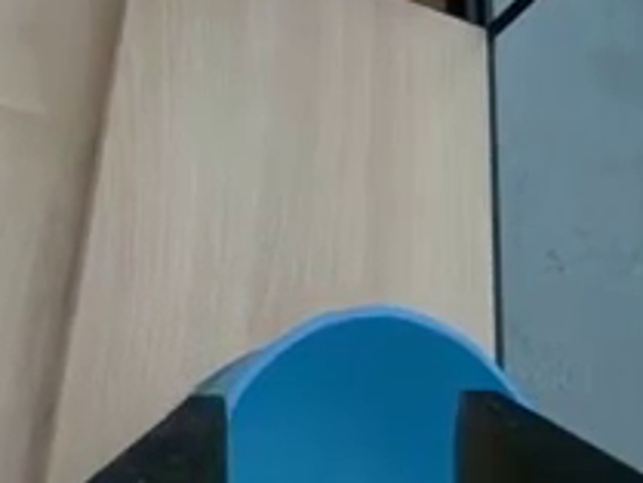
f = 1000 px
1. How far into the scene is the surface at column 84, row 432, counting from the camera? I need it in inches.
14.6
2. Is the gap between the camera and the surface at column 453, row 259 smaller than 9 in?
no
3. Find the distance between the surface at column 170, row 432 and the camera. I need it in inches.
3.6
4. What's the camera depth reading for the surface at column 47, row 444? I need it in inches.
14.4
